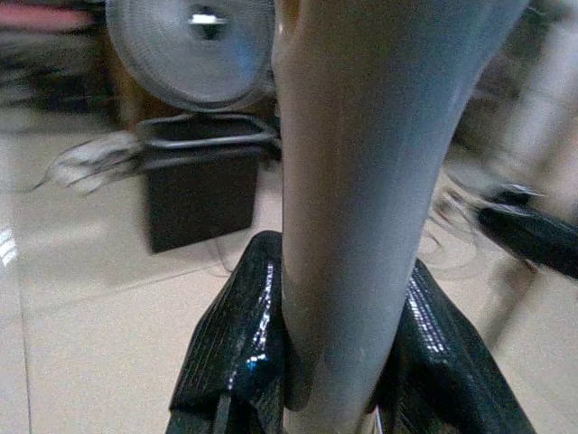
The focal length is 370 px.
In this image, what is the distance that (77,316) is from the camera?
0.841 meters

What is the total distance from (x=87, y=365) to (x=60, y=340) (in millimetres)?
91

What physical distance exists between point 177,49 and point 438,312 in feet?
3.253

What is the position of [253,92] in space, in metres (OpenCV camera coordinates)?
(-0.110, -0.345, 1.016)

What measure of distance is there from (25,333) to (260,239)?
943 mm

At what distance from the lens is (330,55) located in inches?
2.02

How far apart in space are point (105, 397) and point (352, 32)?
0.867 metres

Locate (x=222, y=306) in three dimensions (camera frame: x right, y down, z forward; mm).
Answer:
(-13, 16, 66)

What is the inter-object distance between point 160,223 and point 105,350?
33.3cm

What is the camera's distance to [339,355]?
0.060 meters

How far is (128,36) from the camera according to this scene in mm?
858

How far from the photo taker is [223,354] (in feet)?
0.183

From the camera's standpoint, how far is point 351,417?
0.068m

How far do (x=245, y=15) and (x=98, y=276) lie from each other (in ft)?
2.515

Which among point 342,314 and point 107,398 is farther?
point 107,398

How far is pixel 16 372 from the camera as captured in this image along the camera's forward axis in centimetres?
73.7

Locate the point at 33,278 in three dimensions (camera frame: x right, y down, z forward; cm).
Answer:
(-63.8, 14.9, 89.8)

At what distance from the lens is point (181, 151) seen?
0.948 metres

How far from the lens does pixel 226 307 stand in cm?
6.4

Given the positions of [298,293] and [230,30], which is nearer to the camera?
[298,293]
